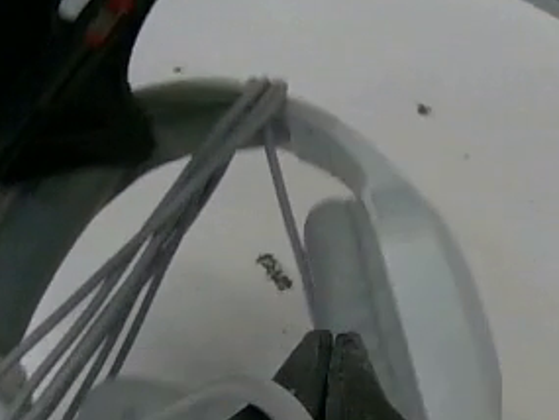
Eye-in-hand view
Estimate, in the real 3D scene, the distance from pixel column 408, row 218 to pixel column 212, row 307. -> Roughly 23.8 centimeters
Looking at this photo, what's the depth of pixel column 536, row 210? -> Roughly 52.5 centimeters
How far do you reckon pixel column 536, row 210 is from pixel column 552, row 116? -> Roughly 8.4 centimeters
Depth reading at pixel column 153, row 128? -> Roughly 31.8 centimeters
